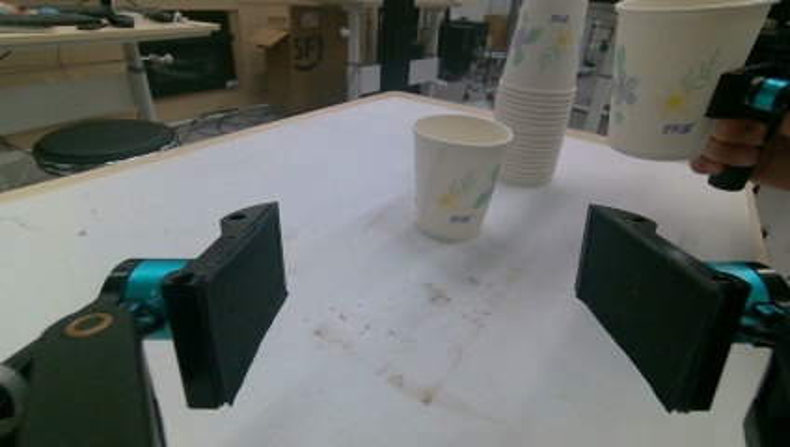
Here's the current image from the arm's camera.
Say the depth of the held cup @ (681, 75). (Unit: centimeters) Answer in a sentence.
The held cup @ (681, 75) is at a depth of 20.5cm.
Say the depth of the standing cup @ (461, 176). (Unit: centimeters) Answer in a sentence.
The standing cup @ (461, 176) is at a depth of 27.5cm.
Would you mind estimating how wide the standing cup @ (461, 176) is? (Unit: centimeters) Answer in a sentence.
The width across the standing cup @ (461, 176) works out to 5.7cm.
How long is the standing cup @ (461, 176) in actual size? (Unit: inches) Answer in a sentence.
At its longest, the standing cup @ (461, 176) measures roughly 3.9in.
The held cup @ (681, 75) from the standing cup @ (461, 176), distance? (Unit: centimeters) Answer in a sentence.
Measured point to point, the held cup @ (681, 75) and the standing cup @ (461, 176) are 13.1cm apart.
